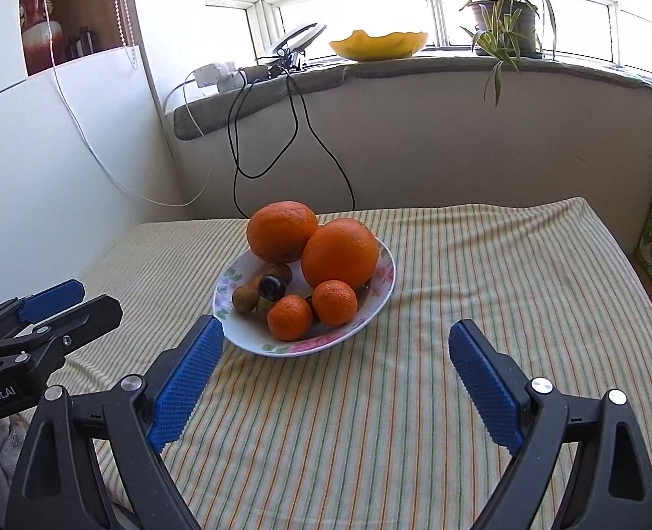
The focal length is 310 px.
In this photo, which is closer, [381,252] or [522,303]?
[522,303]

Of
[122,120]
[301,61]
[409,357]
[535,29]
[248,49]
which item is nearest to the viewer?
[409,357]

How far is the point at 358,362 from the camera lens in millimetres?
232

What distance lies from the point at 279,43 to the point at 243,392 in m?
1.054

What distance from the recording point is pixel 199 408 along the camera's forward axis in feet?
0.717

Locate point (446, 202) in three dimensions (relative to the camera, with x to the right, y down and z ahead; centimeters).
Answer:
(23.5, -11.9, 55.8)

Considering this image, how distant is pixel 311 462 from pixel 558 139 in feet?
1.998

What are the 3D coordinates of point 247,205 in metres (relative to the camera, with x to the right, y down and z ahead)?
(-0.179, -0.134, 0.670)

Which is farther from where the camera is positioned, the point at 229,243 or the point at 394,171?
the point at 394,171

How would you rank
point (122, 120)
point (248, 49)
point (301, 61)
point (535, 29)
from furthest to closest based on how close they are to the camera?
point (248, 49) > point (301, 61) > point (122, 120) > point (535, 29)

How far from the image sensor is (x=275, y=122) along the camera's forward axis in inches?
20.89

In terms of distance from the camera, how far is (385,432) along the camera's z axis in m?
0.182

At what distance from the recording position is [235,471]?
0.173m

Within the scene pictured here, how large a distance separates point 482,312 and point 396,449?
13.8 cm

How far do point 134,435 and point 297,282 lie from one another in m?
0.264

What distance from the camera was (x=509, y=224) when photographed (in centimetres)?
30.9

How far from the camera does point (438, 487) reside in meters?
0.144

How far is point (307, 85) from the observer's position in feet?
1.561

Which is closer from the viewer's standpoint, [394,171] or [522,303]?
[522,303]

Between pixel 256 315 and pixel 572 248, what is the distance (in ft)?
1.109

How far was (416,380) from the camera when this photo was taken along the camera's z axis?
20.7cm

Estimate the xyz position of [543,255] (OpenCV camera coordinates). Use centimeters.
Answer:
(23.0, -0.5, 26.5)

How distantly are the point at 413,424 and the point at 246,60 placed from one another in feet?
4.264
